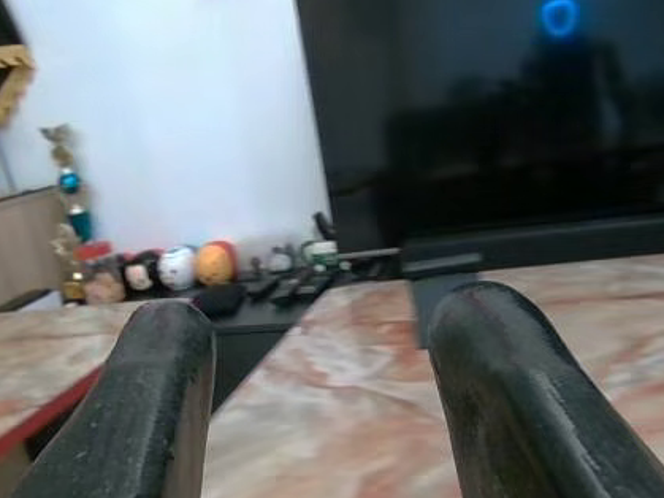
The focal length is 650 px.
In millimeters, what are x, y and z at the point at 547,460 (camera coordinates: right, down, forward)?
(22, 22, 65)

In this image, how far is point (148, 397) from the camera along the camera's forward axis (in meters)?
0.068

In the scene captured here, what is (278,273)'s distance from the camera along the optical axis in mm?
1565

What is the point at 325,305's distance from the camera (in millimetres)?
813

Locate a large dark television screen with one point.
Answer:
(530, 76)

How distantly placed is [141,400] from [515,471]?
0.043 meters

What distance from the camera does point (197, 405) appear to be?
0.081 metres

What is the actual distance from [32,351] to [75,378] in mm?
167

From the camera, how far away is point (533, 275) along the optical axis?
2.548 feet

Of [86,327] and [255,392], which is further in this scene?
[86,327]

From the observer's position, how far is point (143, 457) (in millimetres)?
60

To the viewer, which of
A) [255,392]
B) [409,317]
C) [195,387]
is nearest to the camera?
[195,387]

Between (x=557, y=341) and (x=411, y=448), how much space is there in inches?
14.60

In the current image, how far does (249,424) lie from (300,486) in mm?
112

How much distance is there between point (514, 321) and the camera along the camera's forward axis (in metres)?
0.092

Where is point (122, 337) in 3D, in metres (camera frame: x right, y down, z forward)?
(-0.031, 0.013, 0.092)

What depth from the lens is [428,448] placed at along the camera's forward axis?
431 mm

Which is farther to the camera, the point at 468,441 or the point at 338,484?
the point at 338,484
